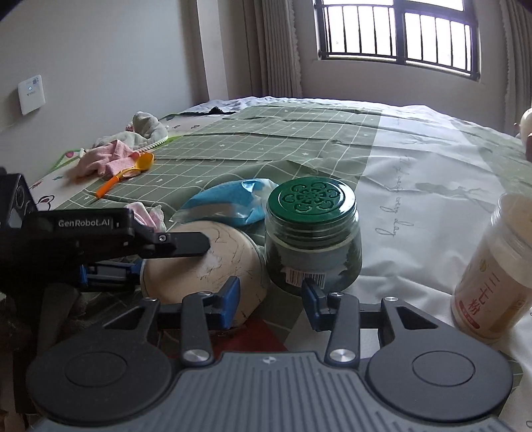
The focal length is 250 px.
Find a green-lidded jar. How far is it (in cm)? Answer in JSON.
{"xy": [313, 230], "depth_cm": 16.2}
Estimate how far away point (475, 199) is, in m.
0.284
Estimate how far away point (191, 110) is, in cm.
116.2
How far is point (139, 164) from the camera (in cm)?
48.0
